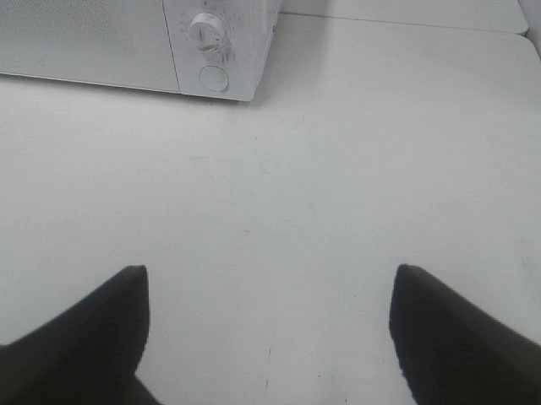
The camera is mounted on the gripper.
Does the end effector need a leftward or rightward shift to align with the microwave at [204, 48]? From what I can see, left.
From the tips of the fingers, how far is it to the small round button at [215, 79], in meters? roughly 0.419 m
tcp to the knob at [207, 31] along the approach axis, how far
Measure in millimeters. 364 mm ahead.
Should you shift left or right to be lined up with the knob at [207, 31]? Hmm, left.
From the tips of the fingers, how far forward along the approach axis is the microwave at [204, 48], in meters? Looks like 0.374 m.
